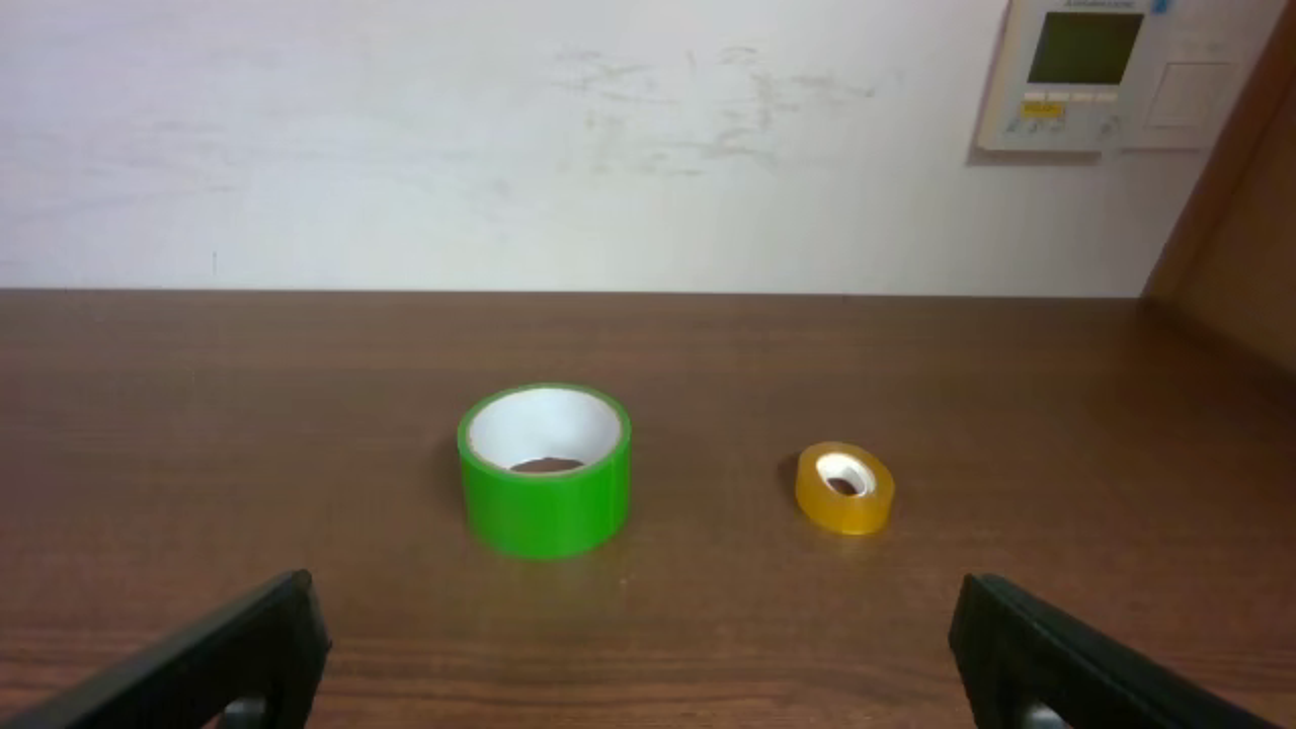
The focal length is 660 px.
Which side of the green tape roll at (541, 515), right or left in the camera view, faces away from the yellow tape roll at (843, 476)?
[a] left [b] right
[a]
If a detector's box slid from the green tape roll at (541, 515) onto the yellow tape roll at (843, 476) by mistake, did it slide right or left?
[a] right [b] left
[a]
